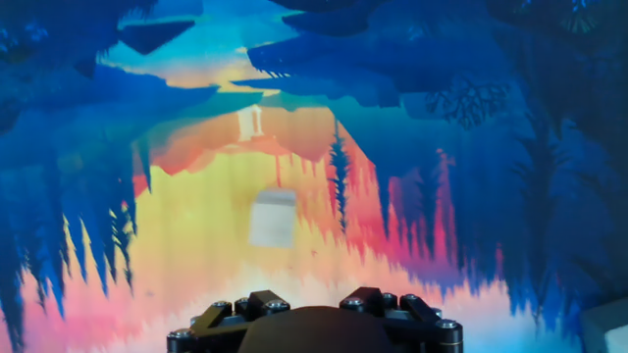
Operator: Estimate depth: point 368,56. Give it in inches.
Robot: About 16.0 in.
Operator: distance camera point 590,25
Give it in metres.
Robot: Approximately 0.412 m.
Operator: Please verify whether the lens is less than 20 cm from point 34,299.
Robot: no
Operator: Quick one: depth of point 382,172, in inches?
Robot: The depth is 16.7 in.
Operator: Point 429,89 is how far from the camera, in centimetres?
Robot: 41.4 cm, roughly.
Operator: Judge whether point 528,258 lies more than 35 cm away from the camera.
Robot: yes
